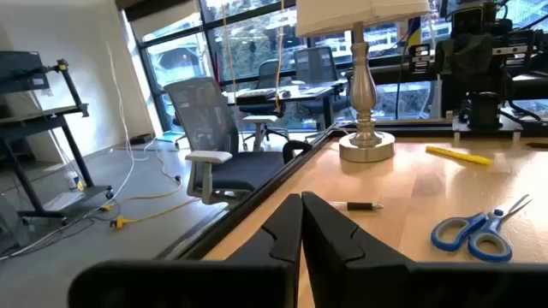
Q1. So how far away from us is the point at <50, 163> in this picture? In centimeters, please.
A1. Its depth is about 460.3 centimeters.

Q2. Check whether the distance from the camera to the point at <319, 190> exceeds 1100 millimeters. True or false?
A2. false

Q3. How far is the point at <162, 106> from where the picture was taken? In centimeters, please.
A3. 547.7 centimeters from the camera.

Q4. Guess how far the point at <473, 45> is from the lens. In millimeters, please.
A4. The camera is 456 millimeters from the point at <473, 45>.

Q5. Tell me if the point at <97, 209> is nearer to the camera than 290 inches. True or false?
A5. true

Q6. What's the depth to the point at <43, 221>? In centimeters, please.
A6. It's about 313.1 centimeters away.

